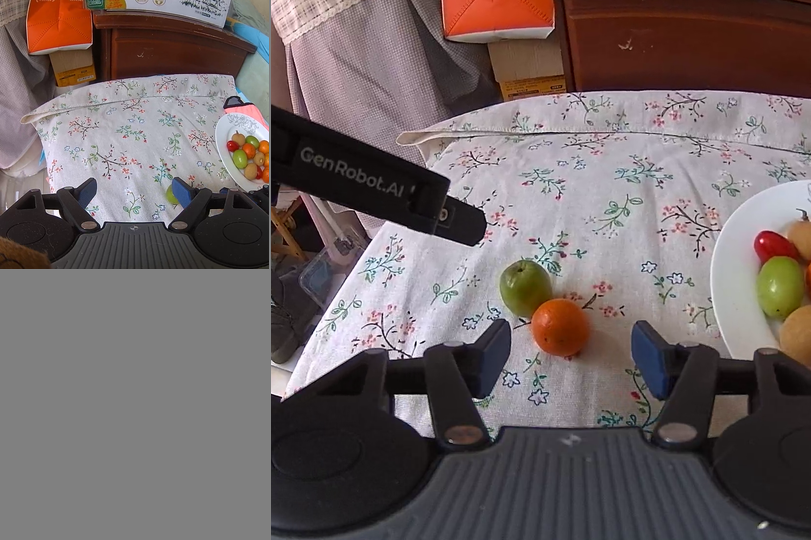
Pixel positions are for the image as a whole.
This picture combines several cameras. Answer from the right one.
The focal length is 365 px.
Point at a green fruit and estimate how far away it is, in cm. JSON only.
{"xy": [525, 288], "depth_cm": 18.8}
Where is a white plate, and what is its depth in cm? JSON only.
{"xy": [736, 256], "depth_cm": 20.0}
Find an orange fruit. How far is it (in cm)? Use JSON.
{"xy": [561, 326], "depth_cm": 17.3}
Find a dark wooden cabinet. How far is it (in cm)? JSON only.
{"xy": [746, 46], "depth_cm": 30.2}
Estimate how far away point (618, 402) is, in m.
0.16
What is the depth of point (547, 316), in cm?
17.4
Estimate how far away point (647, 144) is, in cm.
33.1
